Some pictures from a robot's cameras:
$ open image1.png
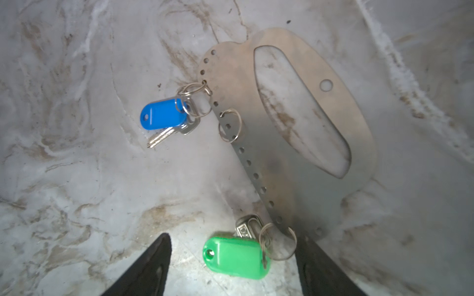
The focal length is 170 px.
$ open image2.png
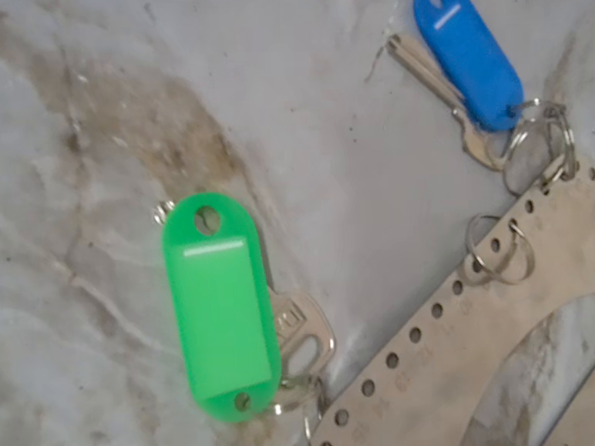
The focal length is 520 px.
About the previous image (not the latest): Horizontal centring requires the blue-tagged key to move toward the right.
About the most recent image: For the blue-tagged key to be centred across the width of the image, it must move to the left.
